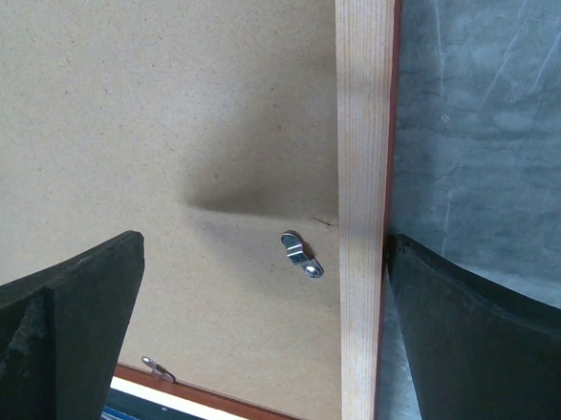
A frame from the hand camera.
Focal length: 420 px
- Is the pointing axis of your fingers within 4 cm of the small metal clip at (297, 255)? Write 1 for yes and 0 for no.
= 1
